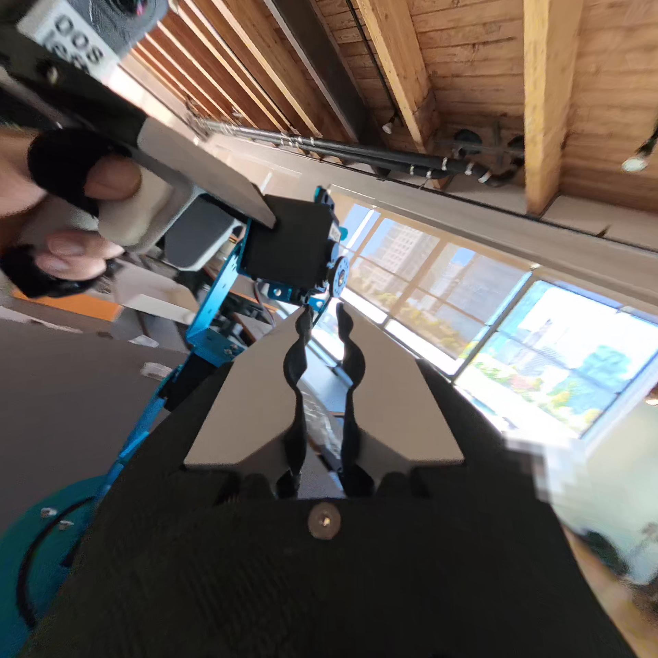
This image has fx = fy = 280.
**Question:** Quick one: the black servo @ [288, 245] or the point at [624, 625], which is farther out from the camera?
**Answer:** The point at [624, 625].

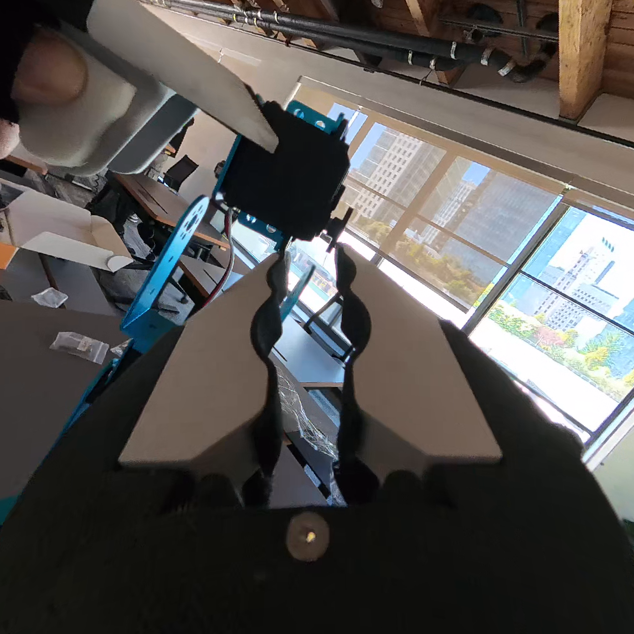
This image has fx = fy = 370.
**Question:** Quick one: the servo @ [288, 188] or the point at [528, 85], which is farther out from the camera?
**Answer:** The point at [528, 85].

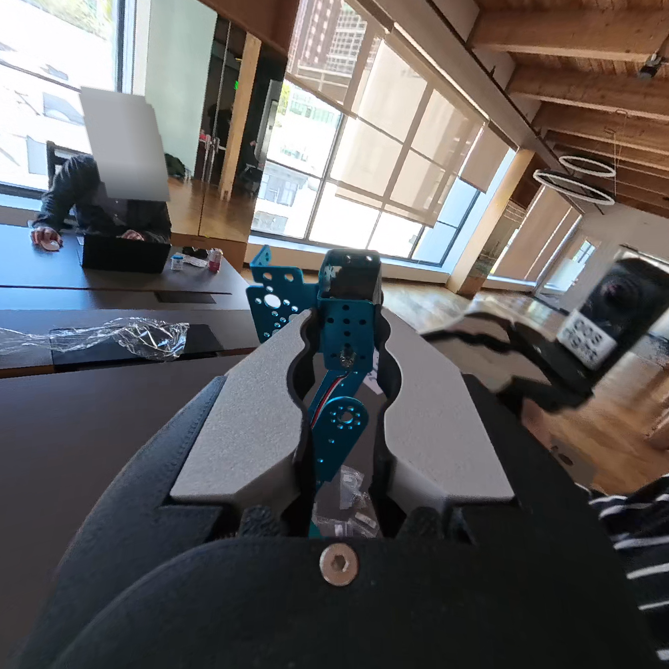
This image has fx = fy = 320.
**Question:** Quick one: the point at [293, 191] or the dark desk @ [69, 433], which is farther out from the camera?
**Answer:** The point at [293, 191].

